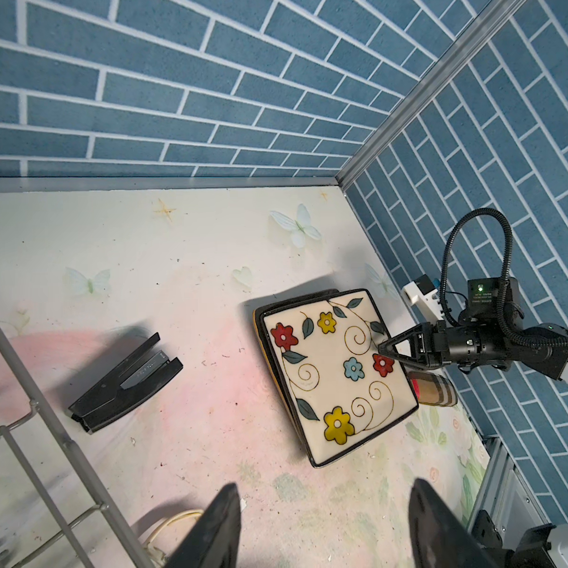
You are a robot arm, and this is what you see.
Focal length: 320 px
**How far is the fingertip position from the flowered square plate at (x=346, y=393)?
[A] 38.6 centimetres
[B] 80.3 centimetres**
A

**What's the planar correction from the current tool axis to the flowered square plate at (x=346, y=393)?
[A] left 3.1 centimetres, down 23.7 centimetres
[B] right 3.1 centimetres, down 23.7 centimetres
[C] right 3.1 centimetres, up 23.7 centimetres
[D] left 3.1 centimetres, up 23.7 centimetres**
B

